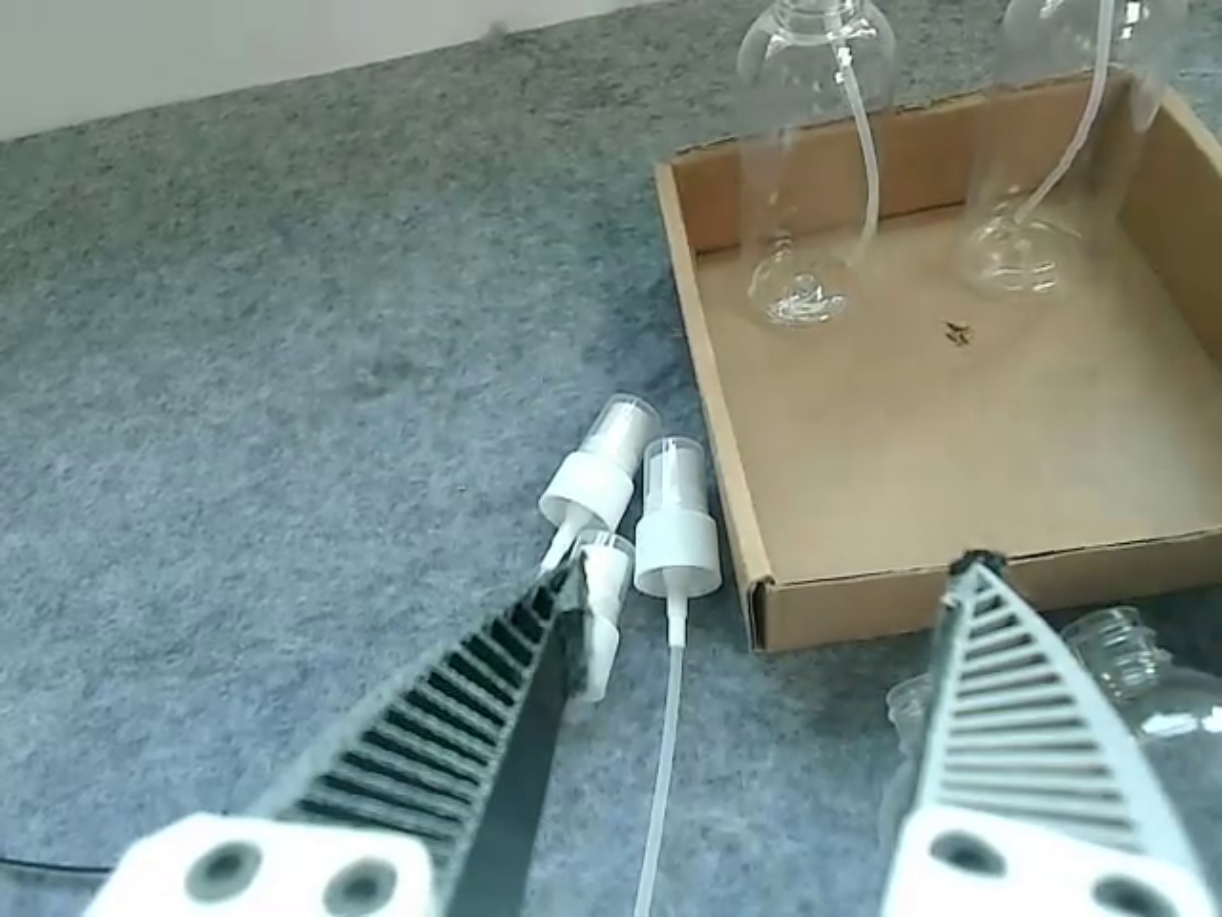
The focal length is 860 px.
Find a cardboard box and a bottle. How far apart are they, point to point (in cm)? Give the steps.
Cardboard box: pixel (881, 447), depth ~ 24.9 cm
Bottle: pixel (816, 58), depth ~ 21.2 cm
Difference across the image ~ 9.9 cm
Depth difference = 24.9 - 21.2 = 3.7 cm
Straight-line distance = sqrt(difference across the image**2 + depth difference**2) = sqrt(9.9**2 + 3.7**2) = 10.6 cm
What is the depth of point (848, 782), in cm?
20.3
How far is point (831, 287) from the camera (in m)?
0.284
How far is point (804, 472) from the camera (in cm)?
24.8
